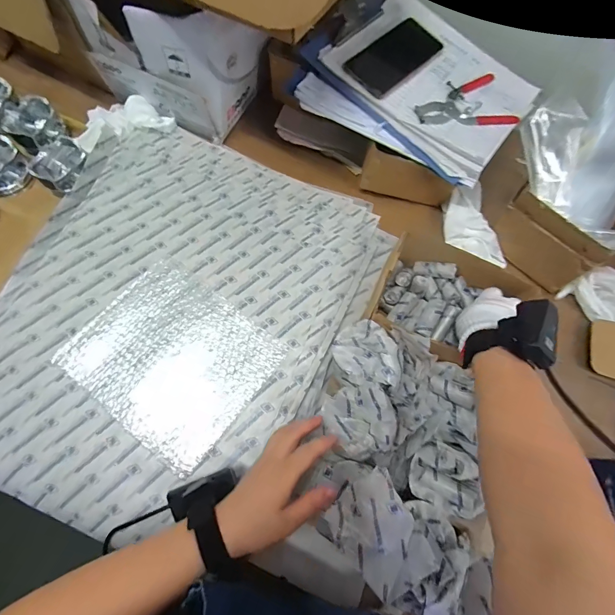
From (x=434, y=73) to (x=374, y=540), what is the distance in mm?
651

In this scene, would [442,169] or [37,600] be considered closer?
[37,600]

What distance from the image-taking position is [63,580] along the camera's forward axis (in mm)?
297

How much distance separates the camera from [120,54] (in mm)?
531

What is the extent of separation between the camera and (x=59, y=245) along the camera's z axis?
52.1cm

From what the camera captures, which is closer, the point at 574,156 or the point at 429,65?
the point at 574,156

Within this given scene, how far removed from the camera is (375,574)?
1.113ft

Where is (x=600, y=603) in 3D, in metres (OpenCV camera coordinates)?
(0.180, 0.182, 0.205)

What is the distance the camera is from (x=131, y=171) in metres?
0.57

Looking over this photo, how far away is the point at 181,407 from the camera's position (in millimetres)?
447

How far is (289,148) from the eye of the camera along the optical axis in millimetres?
715

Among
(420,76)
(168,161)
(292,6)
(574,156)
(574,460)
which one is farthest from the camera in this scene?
(168,161)

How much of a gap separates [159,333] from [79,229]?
225 mm

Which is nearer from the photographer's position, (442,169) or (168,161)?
(442,169)

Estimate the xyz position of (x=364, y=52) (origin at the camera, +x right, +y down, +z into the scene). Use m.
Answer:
(0.087, -0.393, 0.520)

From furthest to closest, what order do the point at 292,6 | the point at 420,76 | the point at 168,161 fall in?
1. the point at 168,161
2. the point at 420,76
3. the point at 292,6

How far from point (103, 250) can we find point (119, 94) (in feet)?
1.07

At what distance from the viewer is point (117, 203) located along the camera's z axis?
55.3 centimetres

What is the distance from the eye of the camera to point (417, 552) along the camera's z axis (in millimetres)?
338

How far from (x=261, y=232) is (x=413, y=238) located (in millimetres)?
263

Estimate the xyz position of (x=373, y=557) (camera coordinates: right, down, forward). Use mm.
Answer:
(67, 254, 342)

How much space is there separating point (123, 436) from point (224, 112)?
530mm

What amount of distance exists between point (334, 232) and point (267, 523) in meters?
0.41
